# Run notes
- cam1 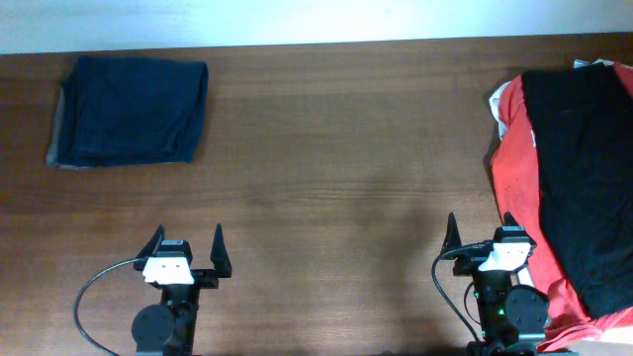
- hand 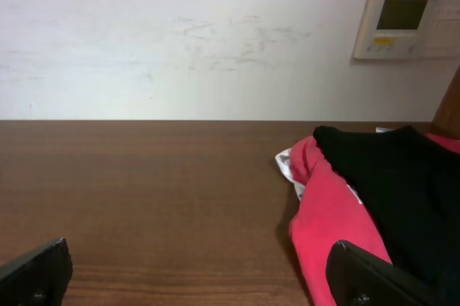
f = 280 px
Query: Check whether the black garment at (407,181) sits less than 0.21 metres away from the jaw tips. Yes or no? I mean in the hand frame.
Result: No.
